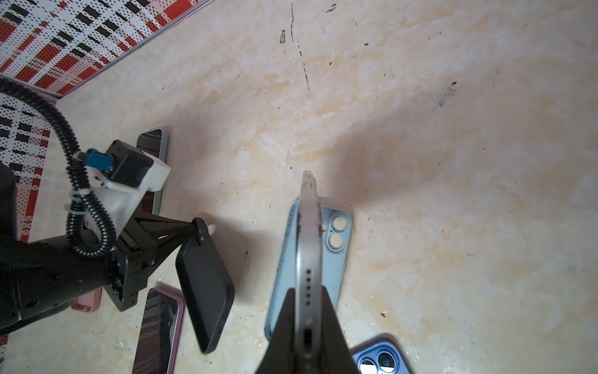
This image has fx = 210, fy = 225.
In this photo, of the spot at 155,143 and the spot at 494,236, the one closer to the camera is the spot at 494,236.
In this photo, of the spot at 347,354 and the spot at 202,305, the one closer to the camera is the spot at 347,354.
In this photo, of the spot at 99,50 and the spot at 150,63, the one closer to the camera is the spot at 150,63.
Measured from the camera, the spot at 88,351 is 14 inches away.
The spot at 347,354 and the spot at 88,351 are 21 inches apart.
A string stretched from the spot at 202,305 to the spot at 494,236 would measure 12 inches.
